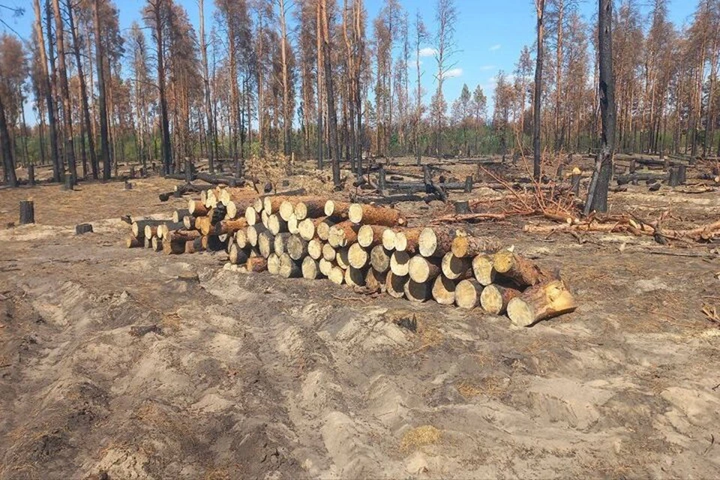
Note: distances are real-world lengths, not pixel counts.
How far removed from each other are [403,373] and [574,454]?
1.71 meters

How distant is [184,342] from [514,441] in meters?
4.02

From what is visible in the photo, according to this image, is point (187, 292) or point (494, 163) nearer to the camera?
point (187, 292)

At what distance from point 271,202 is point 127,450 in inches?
221

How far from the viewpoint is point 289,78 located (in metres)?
39.5

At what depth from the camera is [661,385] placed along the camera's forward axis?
14.3ft

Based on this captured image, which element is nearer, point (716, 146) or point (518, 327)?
point (518, 327)

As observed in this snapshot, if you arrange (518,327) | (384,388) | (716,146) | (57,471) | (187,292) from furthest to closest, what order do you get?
(716,146) → (187,292) → (518,327) → (384,388) → (57,471)

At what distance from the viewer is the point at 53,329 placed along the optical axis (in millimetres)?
6754

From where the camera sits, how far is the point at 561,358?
488cm

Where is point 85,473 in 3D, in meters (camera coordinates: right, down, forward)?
(-2.03, 1.73, 3.58)

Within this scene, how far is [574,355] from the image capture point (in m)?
4.94

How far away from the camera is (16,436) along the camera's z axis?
4133 millimetres

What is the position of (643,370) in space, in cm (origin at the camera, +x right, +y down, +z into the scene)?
(276, 127, 472)

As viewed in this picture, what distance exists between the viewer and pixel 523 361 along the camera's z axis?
15.9 feet

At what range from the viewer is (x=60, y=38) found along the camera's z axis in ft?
76.6

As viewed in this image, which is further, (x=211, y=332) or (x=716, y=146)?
(x=716, y=146)

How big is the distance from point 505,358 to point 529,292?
122 cm

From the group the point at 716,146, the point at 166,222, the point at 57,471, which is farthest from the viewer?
the point at 716,146

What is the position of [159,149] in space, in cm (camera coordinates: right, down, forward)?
(-2122, -956, 5125)

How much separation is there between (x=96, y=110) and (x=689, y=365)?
165 ft

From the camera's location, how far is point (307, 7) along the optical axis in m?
30.3

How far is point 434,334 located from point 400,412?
56.2 inches
